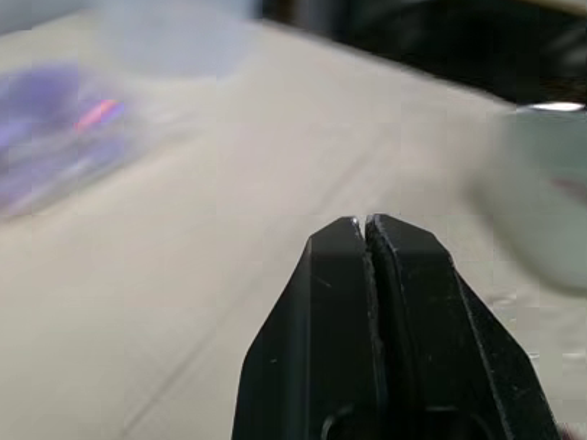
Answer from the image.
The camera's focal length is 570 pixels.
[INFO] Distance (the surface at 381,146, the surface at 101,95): 0.249 m
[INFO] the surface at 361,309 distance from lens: 0.067 m
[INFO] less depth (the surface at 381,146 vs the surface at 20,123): the surface at 20,123
